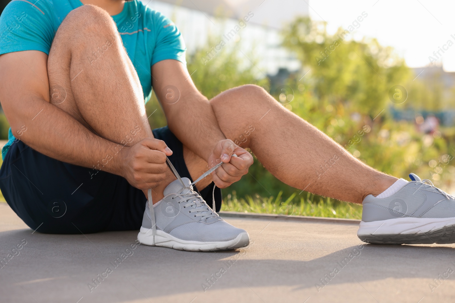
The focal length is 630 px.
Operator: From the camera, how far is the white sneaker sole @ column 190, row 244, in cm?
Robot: The camera is 155 cm from the white sneaker sole @ column 190, row 244.
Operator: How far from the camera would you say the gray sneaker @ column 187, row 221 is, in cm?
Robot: Depth: 158 cm.
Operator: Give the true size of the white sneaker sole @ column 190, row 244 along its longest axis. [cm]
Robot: Somewhere around 27 cm.
